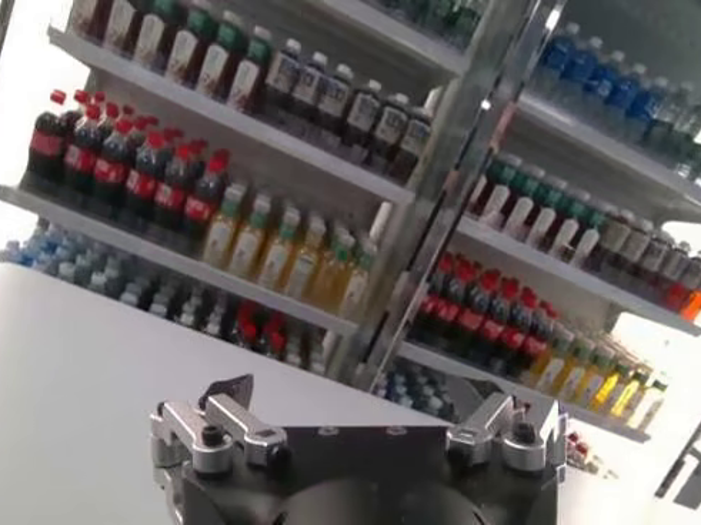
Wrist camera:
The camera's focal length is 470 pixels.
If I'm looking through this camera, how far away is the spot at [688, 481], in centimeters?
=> About 128 centimeters from the camera.
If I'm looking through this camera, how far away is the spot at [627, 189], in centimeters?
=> About 162 centimeters from the camera.
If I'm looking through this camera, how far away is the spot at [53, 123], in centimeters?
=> About 100 centimeters from the camera.
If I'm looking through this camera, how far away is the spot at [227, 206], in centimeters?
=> About 111 centimeters from the camera.
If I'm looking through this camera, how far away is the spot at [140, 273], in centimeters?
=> About 127 centimeters from the camera.
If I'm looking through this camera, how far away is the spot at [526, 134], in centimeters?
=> About 148 centimeters from the camera.
